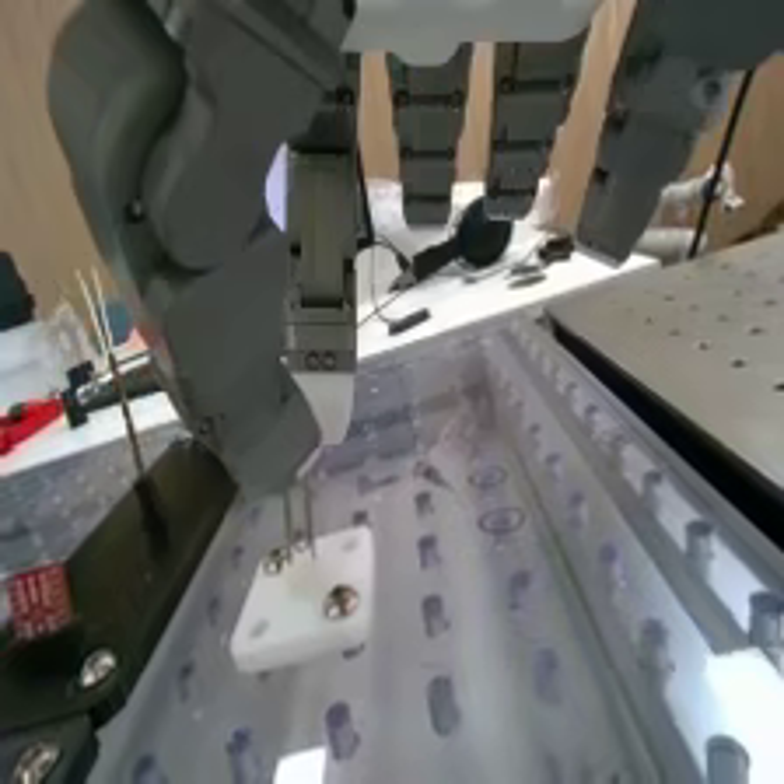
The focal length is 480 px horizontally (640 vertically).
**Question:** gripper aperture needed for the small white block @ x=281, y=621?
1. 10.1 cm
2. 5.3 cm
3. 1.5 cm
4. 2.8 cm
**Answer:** 4.

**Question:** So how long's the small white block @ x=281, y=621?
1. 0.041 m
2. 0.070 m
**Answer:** 1.

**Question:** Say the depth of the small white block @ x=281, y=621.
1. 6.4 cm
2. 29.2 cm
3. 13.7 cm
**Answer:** 3.

